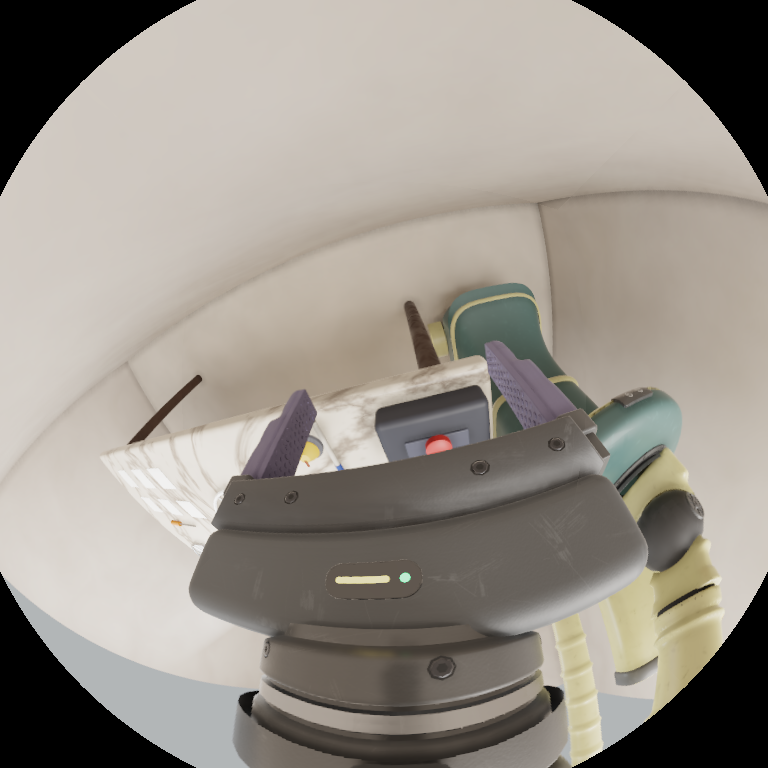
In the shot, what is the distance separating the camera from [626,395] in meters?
0.214

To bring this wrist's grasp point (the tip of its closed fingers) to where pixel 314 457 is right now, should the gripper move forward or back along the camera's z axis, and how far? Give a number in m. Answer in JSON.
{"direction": "forward", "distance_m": 0.188}

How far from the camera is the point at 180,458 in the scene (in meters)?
0.476

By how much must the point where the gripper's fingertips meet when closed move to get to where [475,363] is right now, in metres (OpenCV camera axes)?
(0.124, -0.027, 0.200)

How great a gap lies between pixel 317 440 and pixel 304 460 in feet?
0.111

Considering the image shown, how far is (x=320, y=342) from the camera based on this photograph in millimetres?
1136

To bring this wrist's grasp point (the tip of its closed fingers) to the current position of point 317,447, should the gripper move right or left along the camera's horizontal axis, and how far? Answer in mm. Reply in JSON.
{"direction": "left", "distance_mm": 100}

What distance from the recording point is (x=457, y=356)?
863 millimetres

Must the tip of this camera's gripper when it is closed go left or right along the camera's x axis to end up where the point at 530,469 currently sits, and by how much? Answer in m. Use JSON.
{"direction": "right", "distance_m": 0.026}

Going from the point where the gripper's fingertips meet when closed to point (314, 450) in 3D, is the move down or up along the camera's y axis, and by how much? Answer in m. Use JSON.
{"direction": "down", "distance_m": 0.094}

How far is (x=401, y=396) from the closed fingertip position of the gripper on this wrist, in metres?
0.221

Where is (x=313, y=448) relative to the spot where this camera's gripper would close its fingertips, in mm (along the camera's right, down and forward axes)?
(-104, 91, 187)

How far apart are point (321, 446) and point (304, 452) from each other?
28mm

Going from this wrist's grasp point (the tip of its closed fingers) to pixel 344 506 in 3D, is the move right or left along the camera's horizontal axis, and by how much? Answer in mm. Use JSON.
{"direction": "left", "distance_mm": 17}

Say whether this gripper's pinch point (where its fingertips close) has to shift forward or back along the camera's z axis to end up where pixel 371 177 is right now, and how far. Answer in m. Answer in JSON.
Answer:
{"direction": "forward", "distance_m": 0.084}

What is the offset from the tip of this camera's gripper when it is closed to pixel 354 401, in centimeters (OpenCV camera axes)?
(-5.1, 2.8, 22.5)

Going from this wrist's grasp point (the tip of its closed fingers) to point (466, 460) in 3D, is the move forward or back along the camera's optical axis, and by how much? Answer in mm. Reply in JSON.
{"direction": "back", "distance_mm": 94}

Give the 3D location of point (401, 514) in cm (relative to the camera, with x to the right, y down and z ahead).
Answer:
(0.4, 2.9, 5.1)

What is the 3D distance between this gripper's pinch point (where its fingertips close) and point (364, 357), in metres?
1.029

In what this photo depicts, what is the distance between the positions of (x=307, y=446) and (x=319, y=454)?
0.029 meters
